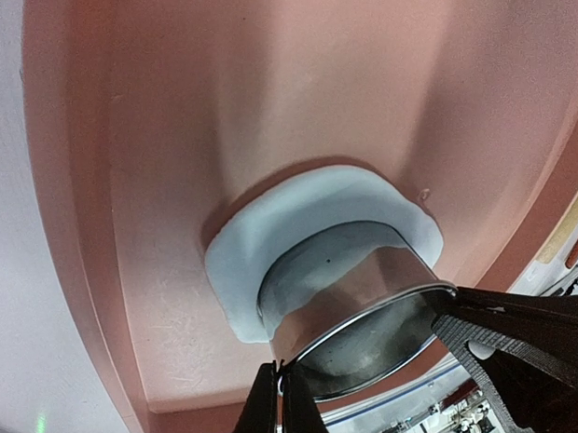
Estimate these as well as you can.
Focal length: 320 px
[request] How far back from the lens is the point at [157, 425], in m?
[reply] 0.15 m.
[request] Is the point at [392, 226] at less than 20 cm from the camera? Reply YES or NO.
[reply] YES.
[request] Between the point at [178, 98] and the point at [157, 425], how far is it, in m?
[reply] 0.18 m.
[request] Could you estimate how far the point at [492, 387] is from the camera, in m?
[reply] 0.09 m.
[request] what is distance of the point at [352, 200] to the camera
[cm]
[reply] 10 cm.
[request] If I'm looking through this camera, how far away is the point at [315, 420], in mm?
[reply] 62 mm.
